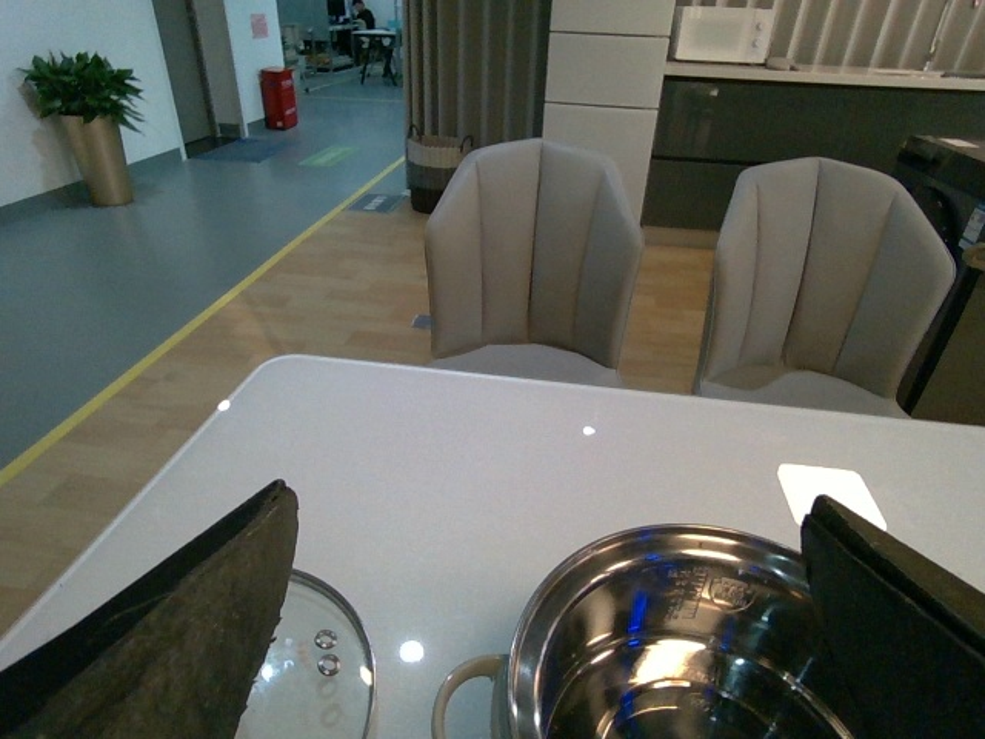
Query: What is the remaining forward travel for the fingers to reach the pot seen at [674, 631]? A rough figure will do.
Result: 19 centimeters
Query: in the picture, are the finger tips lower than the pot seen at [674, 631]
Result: no
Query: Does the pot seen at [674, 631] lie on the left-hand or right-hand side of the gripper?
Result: right
